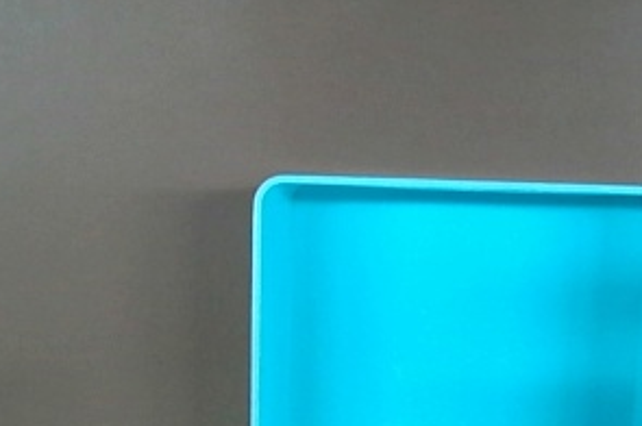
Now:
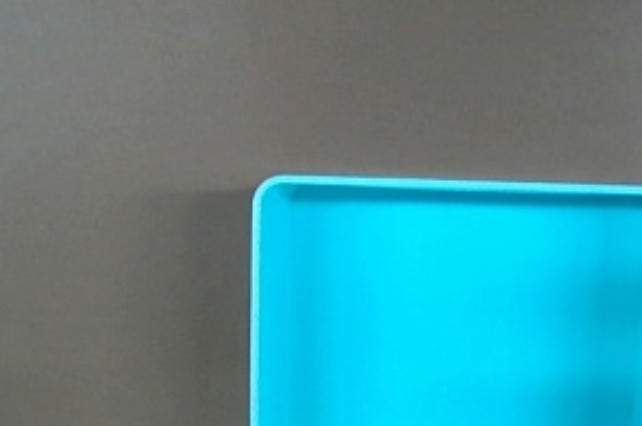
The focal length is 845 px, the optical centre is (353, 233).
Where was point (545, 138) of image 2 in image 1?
[546, 137]
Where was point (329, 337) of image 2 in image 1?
[330, 337]
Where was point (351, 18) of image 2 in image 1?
[352, 18]
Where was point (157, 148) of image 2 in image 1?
[158, 148]
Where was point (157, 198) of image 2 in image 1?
[158, 198]
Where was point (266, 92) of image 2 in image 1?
[267, 91]
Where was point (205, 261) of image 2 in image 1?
[206, 261]
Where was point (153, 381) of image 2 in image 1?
[154, 381]
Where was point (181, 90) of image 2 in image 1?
[182, 89]
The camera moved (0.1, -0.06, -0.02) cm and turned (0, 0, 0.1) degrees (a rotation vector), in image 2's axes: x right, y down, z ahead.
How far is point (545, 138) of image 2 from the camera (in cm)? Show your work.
Same point in image 1: (546, 137)
Lens distortion: small
With the camera's turn undone = (546, 137) rotated by (0, 0, -0.1) degrees = (546, 137)
Disparity in x = 546 − 545 = 1 px, too small to triangulate
Depth ≈ 51.1 cm
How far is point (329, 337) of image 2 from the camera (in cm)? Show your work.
Same point in image 1: (330, 337)
Lens distortion: small
With the camera's turn undone = (330, 337) rotated by (0, 0, -0.1) degrees = (330, 337)
Disparity in x = 330 − 329 = 1 px, too small to triangulate
Depth ≈ 52.5 cm
